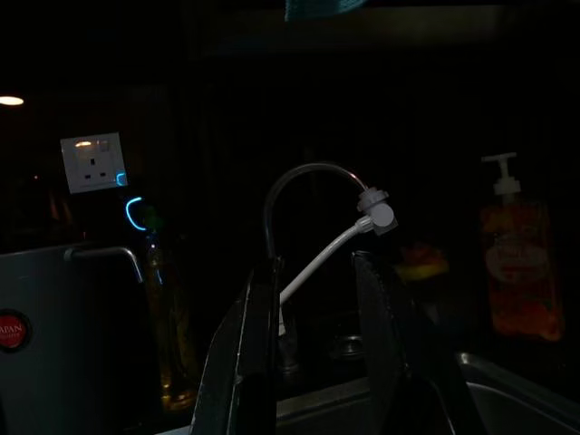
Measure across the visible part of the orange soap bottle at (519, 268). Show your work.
Actual size ≈ 26.6 cm
Edges: (503, 154), (530, 337)
Size in the image = √((530 - 503)² + (337 - 154)²) = 185 px
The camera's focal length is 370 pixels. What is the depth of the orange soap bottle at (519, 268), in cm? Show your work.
Distance from the camera = focal length · actual size / size in the image = 370 · 26.6 / 185 = 53.2 cm
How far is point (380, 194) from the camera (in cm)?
48.8
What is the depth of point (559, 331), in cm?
50.3
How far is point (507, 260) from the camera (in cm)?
53.1
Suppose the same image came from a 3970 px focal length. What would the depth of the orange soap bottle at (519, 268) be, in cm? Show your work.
Distance from the camera = focal length · actual size / size in the image = 3970 · 26.6 / 185 = 570.8 cm
